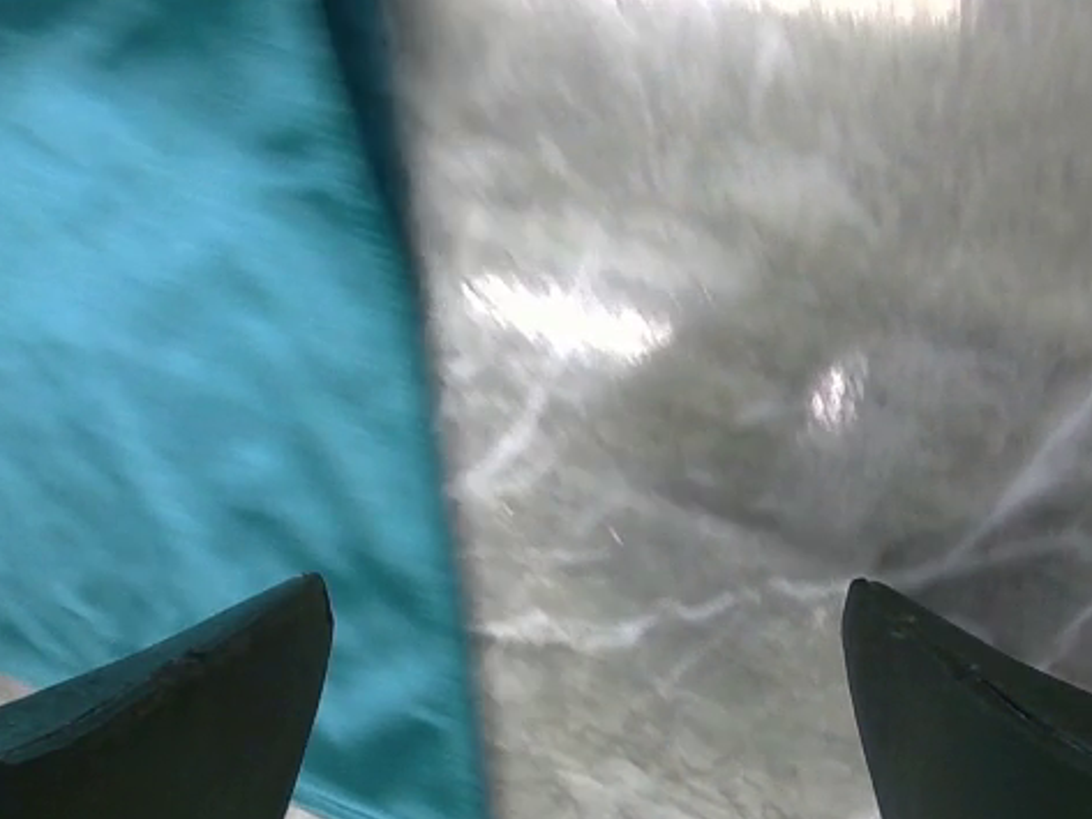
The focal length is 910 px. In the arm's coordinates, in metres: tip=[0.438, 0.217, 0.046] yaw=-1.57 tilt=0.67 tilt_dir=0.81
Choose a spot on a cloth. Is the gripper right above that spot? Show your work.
Cloth: at (146, 397)
Spot straight below the gripper: (662, 533)
Gap right in the picture ≈ -0.147 m
Gap up in the picture ≈ 0.004 m
Picture right, in the arm's axes = (cos(yaw), sin(yaw)) = (cos(-1.57), sin(-1.57)) = (0.001, -1.000)
Picture up, in the arm's axes = (-sin(yaw), cos(yaw)) = (1.000, 0.001)
Move = gap right * picture right + gap up * picture up = -0.147 * (0.001, -1.000) + 0.004 * (1.000, 0.001) = (0.004, 0.147) m
New position = tip + move = (0.438, 0.217) + (0.004, 0.147) = (0.442, 0.364) m
Distance to move = sqrt(0.004^2 + 0.147^2) = 0.147 m
Lined up (within 0.02 m)? 0.147 >= 0.02, so no
